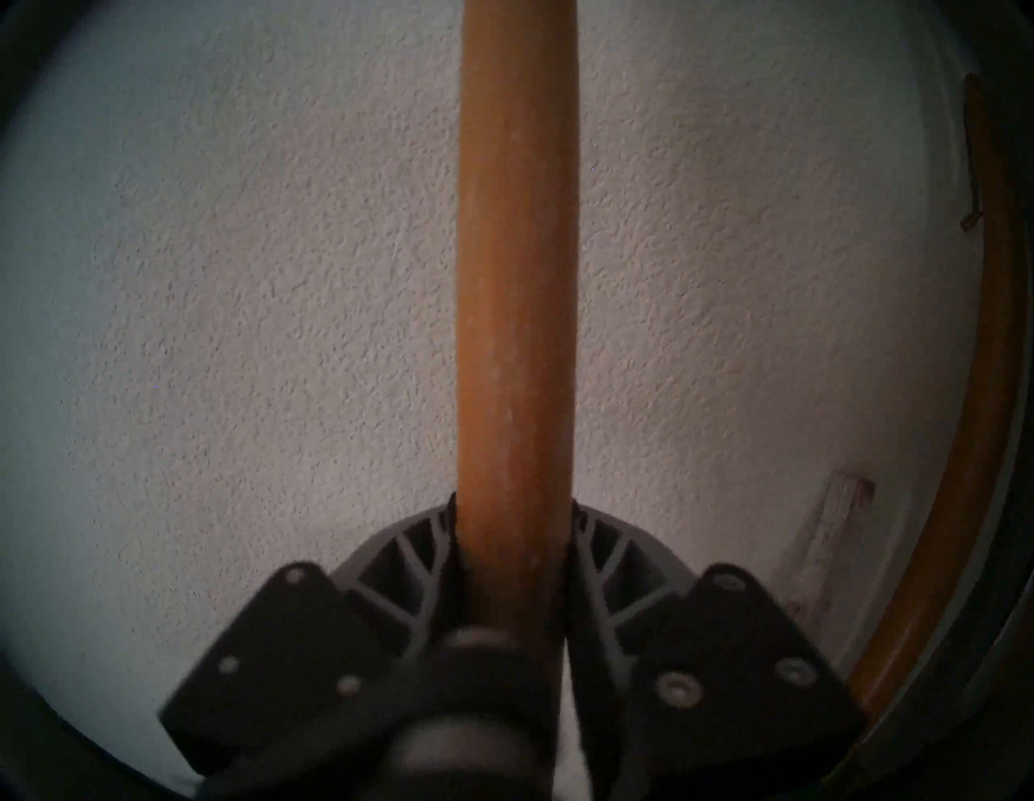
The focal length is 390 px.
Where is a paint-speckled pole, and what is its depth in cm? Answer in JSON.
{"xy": [518, 76], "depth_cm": 7.1}
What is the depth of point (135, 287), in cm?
14.7
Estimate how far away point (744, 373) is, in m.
0.177
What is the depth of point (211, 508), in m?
0.183
